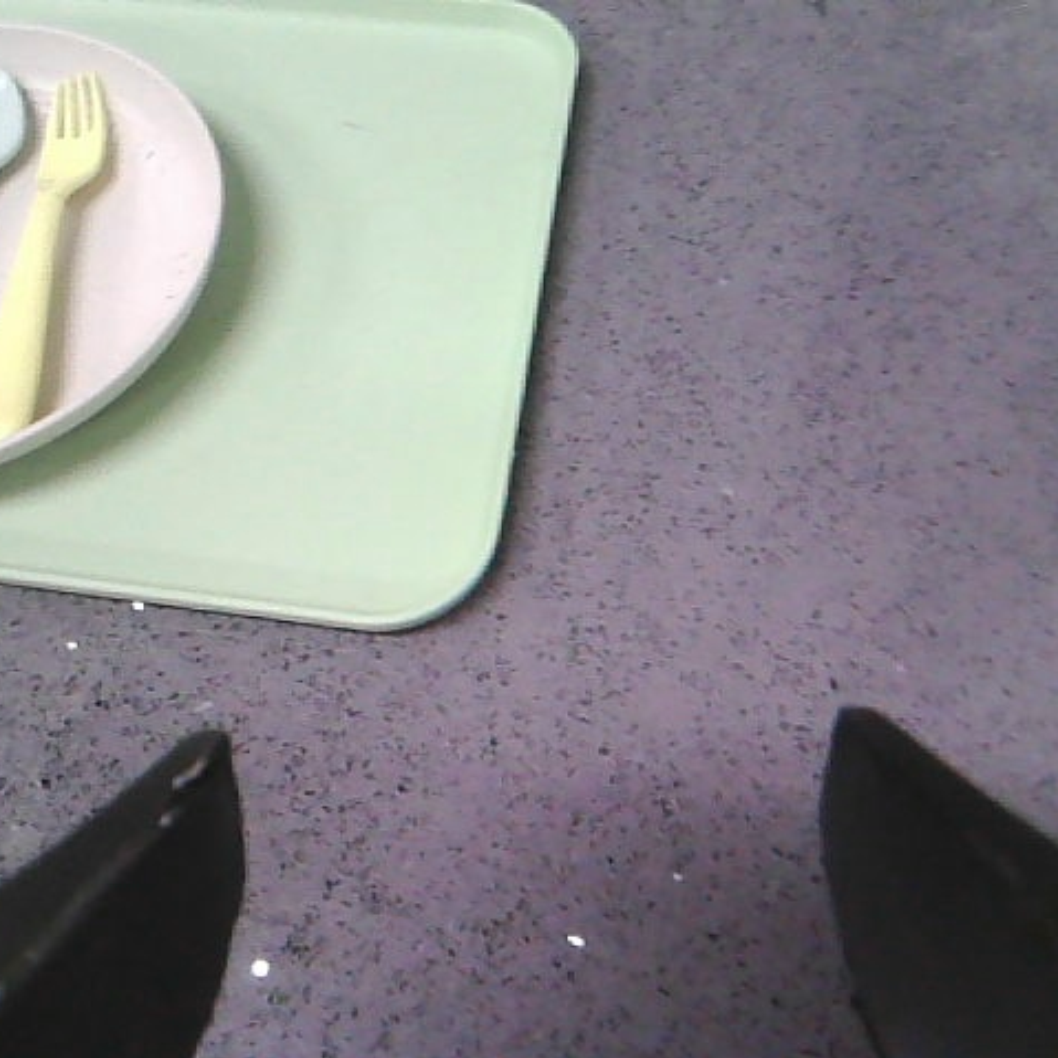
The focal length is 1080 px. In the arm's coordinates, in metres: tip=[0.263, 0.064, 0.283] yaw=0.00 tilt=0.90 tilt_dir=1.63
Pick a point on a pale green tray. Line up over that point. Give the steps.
Pale green tray: pixel (303, 464)
Going straight down, the gripper lands at: (604, 1001)
Offset right in the image ≈ -0.086 m
Offset up in the image ≈ 0.152 m
Image right, in the arm's axes = (cos(yaw), sin(yaw)) = (cos(0.00), sin(0.00)) = (1.000, 0.000)
Image up, in the arm's axes = (-sin(yaw), cos(yaw)) = (0.000, 1.000)
Move = offset right × image right + offset up × image up = -0.086 × (1.000, 0.000) + 0.152 × (0.000, 1.000) = (-0.086, 0.152) m
New position = tip + move = (0.263, 0.064) + (-0.086, 0.152) = (0.177, 0.216) m
Length of the move = √((-0.086)² + 0.152²) = 0.175 m
Already lined up (within 0.02 m)? 0.175 ≥ 0.02, so no
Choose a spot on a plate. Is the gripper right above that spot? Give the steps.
Plate: pixel (142, 230)
Going straight down, the gripper lands at: (604, 1001)
Offset right in the image ≈ -0.148 m
Offset up in the image ≈ 0.244 m
Image right, in the arm's axes = (cos(yaw), sin(yaw)) = (cos(0.00), sin(0.00)) = (1.000, 0.000)
Image up, in the arm's axes = (-sin(yaw), cos(yaw)) = (0.000, 1.000)
Move = offset right × image right + offset up × image up = -0.148 × (1.000, 0.000) + 0.244 × (0.000, 1.000) = (-0.148, 0.244) m
New position = tip + move = (0.263, 0.064) + (-0.148, 0.244) = (0.115, 0.308) m
Length of the move = √((-0.148)² + 0.244²) = 0.285 m
Lined up (within 0.02 m)? 0.285 ≥ 0.02, so no
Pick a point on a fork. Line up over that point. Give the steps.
Fork: pixel (78, 127)
Going straight down, the gripper lands at: (604, 1001)
Offset right in the image ≈ -0.178 m
Offset up in the image ≈ 0.292 m
Image right, in the arm's axes = (cos(yaw), sin(yaw)) = (cos(0.00), sin(0.00)) = (1.000, 0.000)
Image up, in the arm's axes = (-sin(yaw), cos(yaw)) = (0.000, 1.000)
Move = offset right × image right + offset up × image up = -0.178 × (1.000, 0.000) + 0.292 × (0.000, 1.000) = (-0.178, 0.292) m
New position = tip + move = (0.263, 0.064) + (-0.178, 0.292) = (0.085, 0.356) m
Length of the move = √((-0.178)² + 0.292²) = 0.342 m
Already lined up (within 0.02 m)? 0.342 ≥ 0.02, so no
